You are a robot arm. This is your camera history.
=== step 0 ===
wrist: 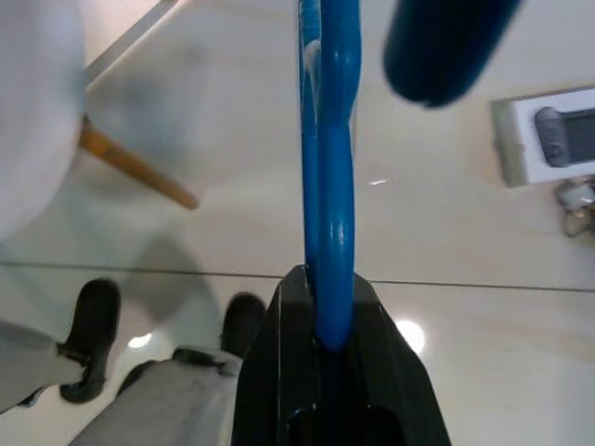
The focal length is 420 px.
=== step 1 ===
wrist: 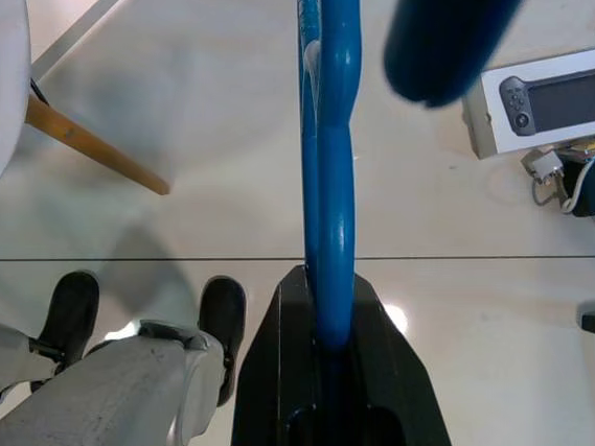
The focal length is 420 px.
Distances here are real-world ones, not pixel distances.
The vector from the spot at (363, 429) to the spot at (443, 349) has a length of 0.639 metres.
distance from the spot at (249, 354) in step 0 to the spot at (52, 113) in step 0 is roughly 0.226 metres
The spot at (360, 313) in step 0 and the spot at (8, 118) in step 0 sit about 0.235 metres from each other.
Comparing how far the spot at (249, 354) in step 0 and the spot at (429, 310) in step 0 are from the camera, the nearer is the spot at (249, 354) in step 0.
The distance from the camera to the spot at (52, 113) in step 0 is 0.234 metres.
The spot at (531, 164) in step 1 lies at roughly 0.631 metres from the camera.
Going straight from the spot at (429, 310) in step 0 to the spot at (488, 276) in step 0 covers 0.103 metres.
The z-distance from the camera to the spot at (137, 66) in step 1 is 0.629 metres.
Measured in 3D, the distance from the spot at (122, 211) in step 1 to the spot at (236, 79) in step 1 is 0.267 metres.
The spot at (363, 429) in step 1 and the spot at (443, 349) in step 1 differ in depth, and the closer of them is the spot at (363, 429) in step 1.
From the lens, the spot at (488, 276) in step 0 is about 0.640 metres away.
